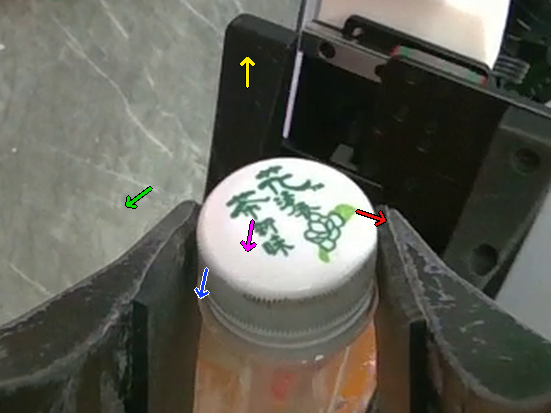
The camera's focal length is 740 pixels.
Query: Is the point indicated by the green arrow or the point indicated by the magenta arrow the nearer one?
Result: In the comparison between the point indicated by the green arrow and the point indicated by the magenta arrow, the closer to the camera is the point indicated by the magenta arrow.
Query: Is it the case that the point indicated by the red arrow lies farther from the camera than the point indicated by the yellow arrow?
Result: no
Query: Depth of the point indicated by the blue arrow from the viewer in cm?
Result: The image puts the point indicated by the blue arrow at a depth of 12.9cm.
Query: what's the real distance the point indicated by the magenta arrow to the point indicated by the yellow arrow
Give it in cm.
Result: Taking depth into account, the point indicated by the magenta arrow and the point indicated by the yellow arrow are 11.4cm apart.
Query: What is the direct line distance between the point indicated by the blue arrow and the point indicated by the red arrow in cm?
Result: A string stretched from the point indicated by the blue arrow to the point indicated by the red arrow would measure 3.5cm.
